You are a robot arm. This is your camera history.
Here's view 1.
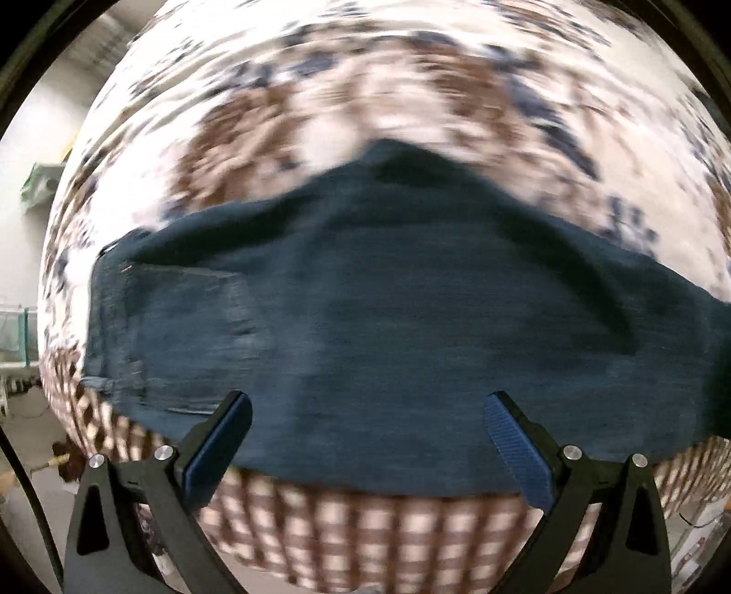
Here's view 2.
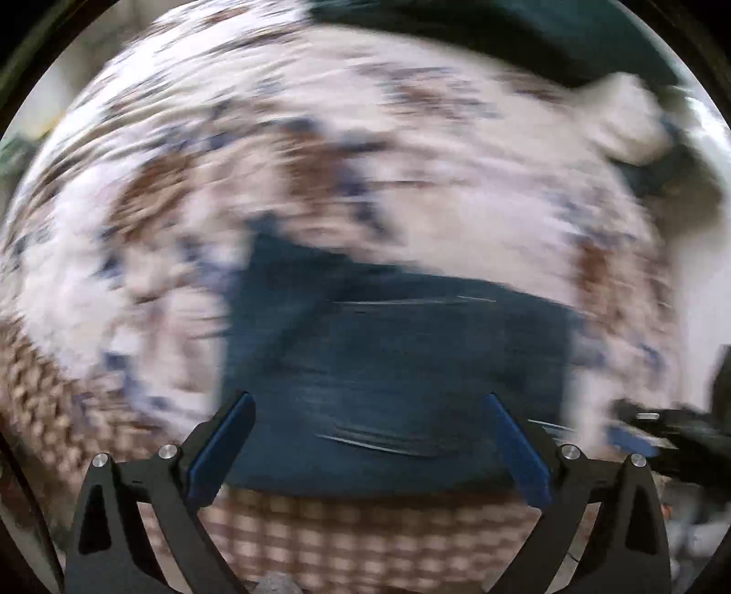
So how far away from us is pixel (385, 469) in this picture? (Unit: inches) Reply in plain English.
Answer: The image puts pixel (385, 469) at a depth of 8.1 inches.
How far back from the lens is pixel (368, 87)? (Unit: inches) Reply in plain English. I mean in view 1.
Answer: Pixel (368, 87) appears at a camera distance of 6.8 inches.
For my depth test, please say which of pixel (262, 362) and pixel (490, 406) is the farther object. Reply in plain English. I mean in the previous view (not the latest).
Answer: Comparing pixel (490, 406) and pixel (262, 362), the more distant object is pixel (262, 362).
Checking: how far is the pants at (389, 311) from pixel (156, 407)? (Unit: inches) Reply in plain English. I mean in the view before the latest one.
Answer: The estimated distance from pixel (156, 407) to the pants at (389, 311) is 7.7 inches.
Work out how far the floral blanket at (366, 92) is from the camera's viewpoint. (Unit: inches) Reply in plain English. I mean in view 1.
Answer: The distance between the lens and the floral blanket at (366, 92) is 6.8 inches.
